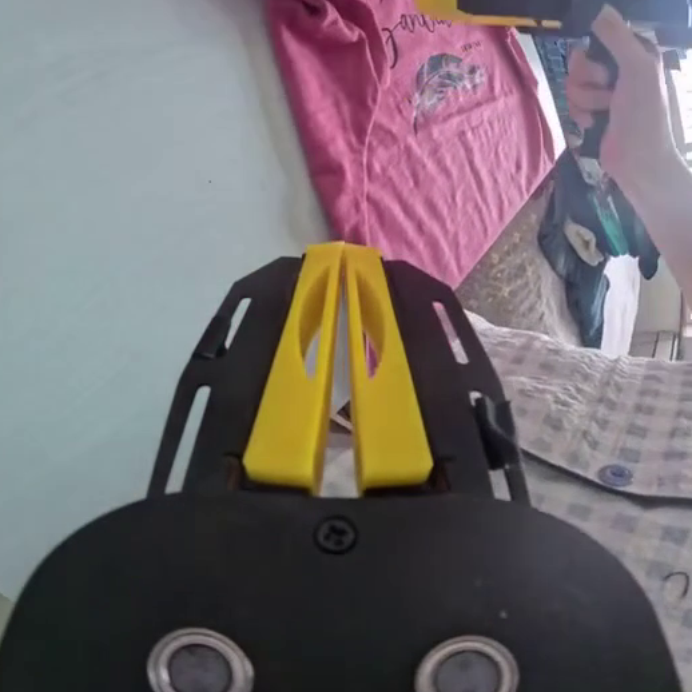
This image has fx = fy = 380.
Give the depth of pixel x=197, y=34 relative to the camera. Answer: About 0.194 meters.
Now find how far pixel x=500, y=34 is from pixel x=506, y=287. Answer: About 0.783 meters.
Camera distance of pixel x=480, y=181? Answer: About 0.434 meters.
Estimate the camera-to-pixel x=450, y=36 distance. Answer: About 0.357 meters.
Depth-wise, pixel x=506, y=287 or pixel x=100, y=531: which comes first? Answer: Pixel x=100, y=531.
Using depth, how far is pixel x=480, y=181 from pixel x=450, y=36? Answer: About 0.200 meters.
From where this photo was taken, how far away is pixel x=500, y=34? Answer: About 0.419 meters.
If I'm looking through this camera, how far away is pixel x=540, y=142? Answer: About 0.539 meters.
